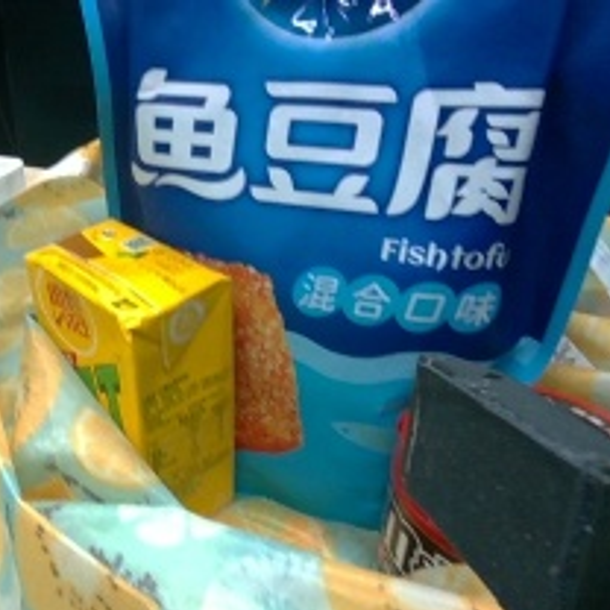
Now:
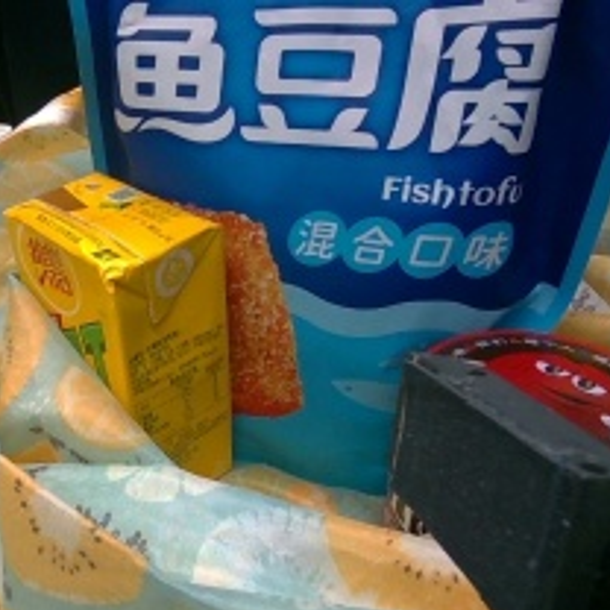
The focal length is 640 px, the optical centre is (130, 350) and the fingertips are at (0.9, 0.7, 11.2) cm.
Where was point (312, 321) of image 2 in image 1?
[313, 366]
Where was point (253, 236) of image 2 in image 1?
[260, 287]
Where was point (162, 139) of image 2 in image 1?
[177, 194]
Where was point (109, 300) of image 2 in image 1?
[126, 346]
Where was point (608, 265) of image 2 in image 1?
[587, 322]
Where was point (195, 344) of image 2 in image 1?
[203, 386]
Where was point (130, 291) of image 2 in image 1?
[145, 339]
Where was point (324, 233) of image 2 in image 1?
[326, 287]
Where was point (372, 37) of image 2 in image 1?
[373, 112]
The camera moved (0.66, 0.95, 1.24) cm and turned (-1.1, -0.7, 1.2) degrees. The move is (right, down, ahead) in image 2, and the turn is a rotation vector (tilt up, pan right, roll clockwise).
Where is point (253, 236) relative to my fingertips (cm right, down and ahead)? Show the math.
Match in image 1: (260, 287)
Lens distortion: small
With the camera's turn undone = (260, 287) rotated by (1.1, 0.7, -1.2) degrees = (267, 272)
Shift in y = 272 - 236 = 36 px
Pixels from centre = 272 - 350 = -78 px
Depth = (focal length * move down - pixels from centre * move ahead) / shift = (640 * 0.95 - (-78) * 1.24) / 36 = (608 - (-96.72)) / 36 = 704.72 / 36 = 19.6 cm
Right of the camera = (x - centre x) * depth / focal length = (253 - 130) * 19.6 / 640 = 3.8 cm
Down from the camera = (y - centre y) * depth / focal length = (236 - 350) * 19.6 / 640 = -3.5 cm
From the fingertips = (right, down, depth) - fingertips = (3.8, -3.5, 19.6) - (0.9, 0.7, 11.2) = (2.9, -4.2, 8.4) cm
Is that point where the fingertips would close? no
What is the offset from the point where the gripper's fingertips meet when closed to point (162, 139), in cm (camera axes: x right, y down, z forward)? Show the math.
Match in image 1: (177, 194)
Lens distortion: small
With the camera's turn undone = (177, 194) rotated by (1.1, 0.7, -1.2) degrees = (182, 180)
Shift in y = 180 - 139 = 41 px
Pixels from centre = 180 - 350 = -170 px
Depth = (focal length * move down - pixels from centre * move ahead) / shift = (640 * 0.95 - (-170) * 1.24) / 41 = (608 - (-210.8)) / 41 = 818.8 / 41 = 20.0 cm
Right of the camera = (x - centre x) * depth / focal length = (162 - 130) * 20.0 / 640 = 1.0 cm
Down from the camera = (y - centre y) * depth / focal length = (139 - 350) * 20.0 / 640 = -6.6 cm
From the fingertips = (right, down, depth) - fingertips = (1.0, -6.6, 20.0) - (0.9, 0.7, 11.2) = (0.1, -7.3, 8.8) cm
Is that point where the fingertips would close? no
